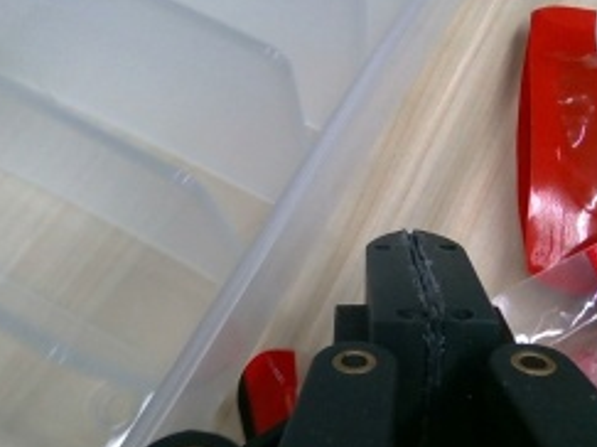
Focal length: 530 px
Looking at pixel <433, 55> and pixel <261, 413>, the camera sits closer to pixel <261, 413>.
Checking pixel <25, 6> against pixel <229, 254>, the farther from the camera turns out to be pixel <25, 6>.
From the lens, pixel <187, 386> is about 13 centimeters away.
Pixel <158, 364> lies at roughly 14 centimeters from the camera.
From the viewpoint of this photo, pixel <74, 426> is 13 centimeters away.
